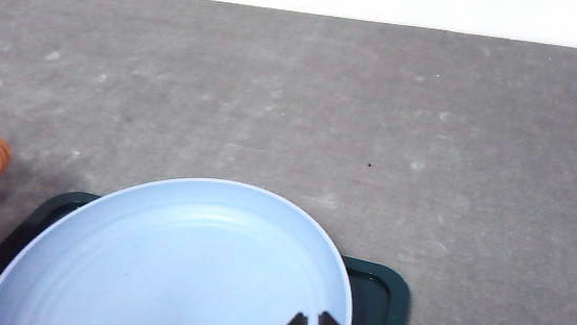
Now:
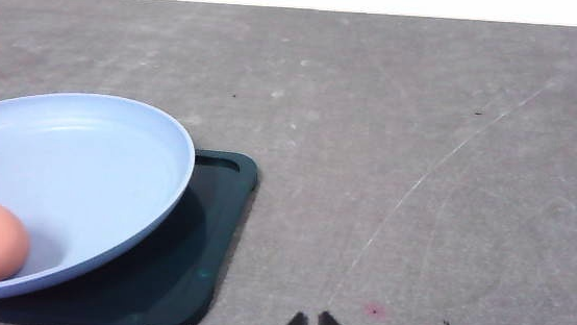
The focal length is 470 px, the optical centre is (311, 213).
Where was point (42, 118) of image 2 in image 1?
[179, 204]
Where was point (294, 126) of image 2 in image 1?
[441, 219]
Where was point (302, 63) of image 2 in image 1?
[441, 116]
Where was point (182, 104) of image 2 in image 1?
[315, 175]
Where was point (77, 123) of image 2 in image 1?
[214, 212]
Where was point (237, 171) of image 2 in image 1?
[388, 295]
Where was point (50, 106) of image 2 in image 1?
[188, 192]
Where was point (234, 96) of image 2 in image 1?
[370, 165]
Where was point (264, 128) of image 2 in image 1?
[407, 220]
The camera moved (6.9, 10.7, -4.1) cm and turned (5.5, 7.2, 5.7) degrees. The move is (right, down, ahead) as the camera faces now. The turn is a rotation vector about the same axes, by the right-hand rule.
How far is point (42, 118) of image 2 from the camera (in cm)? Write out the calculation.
In image 1: (179, 204)
Lens distortion: small
Without the rotation = (179, 204) rotated by (-5.5, -7.2, -5.7) degrees = (114, 267)
Parallax in y = 267 - 118 = 149 px
Pixels from centre = 267 - 213 = 54 px
Depth = (focal length * move down - pixels from centre * move ahead) / parallax = (470 * 10.7 - 54 * (-4.1)) / 149 = (5029 - (-221.4)) / 149 = 5250.4 / 149 = 35.2 cm
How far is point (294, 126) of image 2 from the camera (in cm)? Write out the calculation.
In image 1: (441, 219)
Lens distortion: small
Without the rotation = (441, 219) rotated by (-5.5, -7.2, -5.7) degrees = (382, 254)
Parallax in y = 254 - 126 = 128 px
Pixels from centre = 254 - 213 = 41 px
Depth = (focal length * move down - pixels from centre * move ahead) / parallax = (470 * 10.7 - 41 * (-4.1)) / 128 = (5029 - (-168.1)) / 128 = 5197.1 / 128 = 40.6 cm
